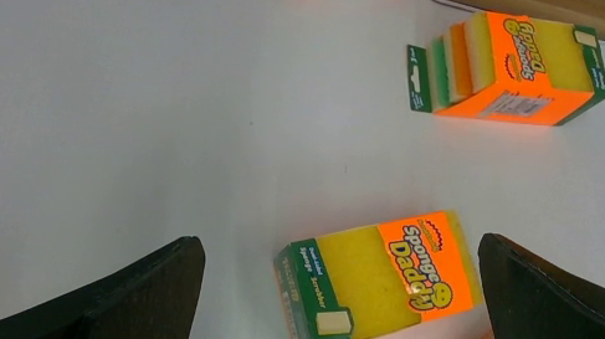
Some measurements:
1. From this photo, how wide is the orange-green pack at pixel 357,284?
approx. 2.7 inches
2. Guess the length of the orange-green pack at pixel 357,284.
approx. 5.1 inches
